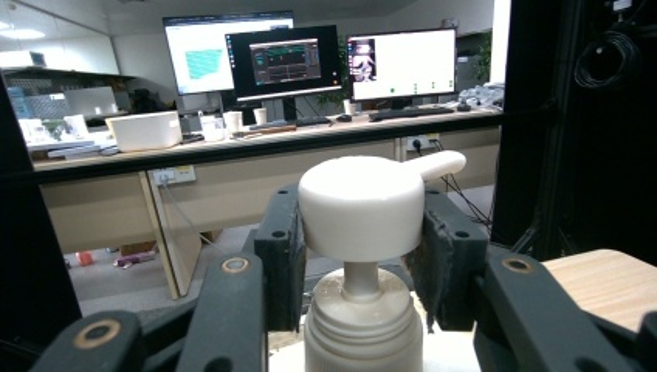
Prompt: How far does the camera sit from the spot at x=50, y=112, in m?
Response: 4.663

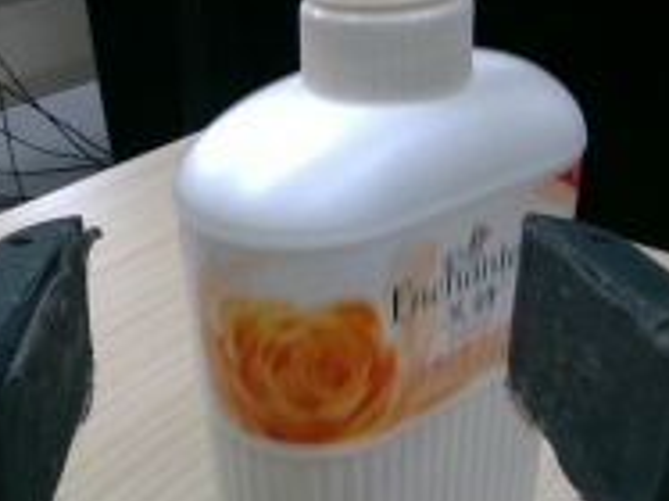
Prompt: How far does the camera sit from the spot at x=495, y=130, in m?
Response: 0.153

